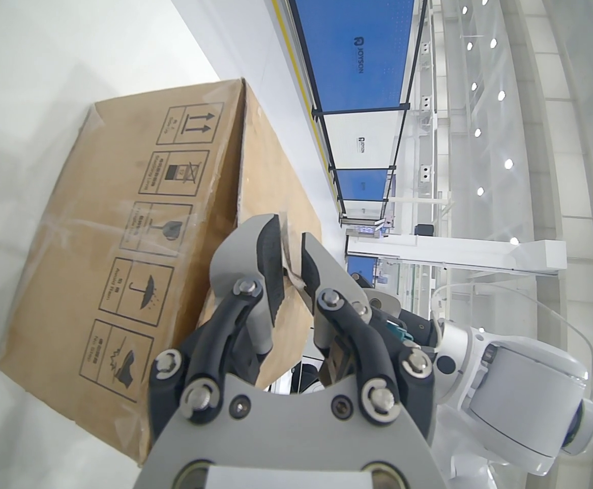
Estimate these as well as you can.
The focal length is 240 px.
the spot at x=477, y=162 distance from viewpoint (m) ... 5.74
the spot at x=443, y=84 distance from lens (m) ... 5.96
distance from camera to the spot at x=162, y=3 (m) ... 0.26
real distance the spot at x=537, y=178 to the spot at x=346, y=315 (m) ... 6.69
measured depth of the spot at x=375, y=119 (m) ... 2.88
